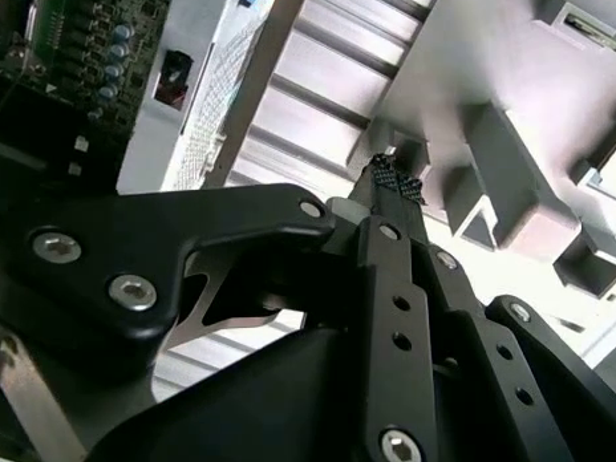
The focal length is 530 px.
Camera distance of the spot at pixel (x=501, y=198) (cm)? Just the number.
26.2

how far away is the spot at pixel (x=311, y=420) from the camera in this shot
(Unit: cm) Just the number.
7.1

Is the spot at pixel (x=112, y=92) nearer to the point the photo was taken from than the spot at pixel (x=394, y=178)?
No.

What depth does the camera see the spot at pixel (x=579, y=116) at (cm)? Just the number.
33.5

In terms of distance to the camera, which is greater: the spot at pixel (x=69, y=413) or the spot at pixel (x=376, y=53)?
spot at pixel (x=376, y=53)

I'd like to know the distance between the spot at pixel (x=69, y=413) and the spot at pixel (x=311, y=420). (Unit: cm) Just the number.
3.0

